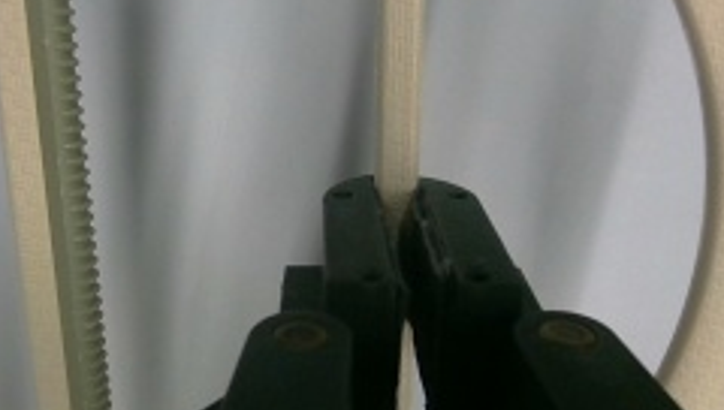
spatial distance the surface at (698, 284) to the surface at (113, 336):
127 millimetres
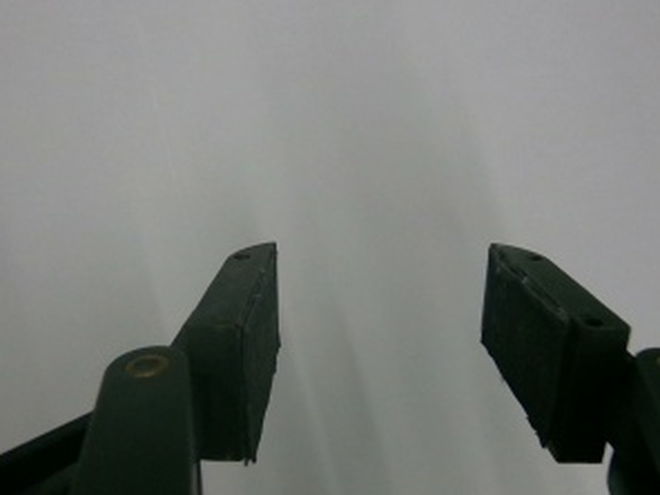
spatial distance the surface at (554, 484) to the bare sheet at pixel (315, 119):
166 millimetres
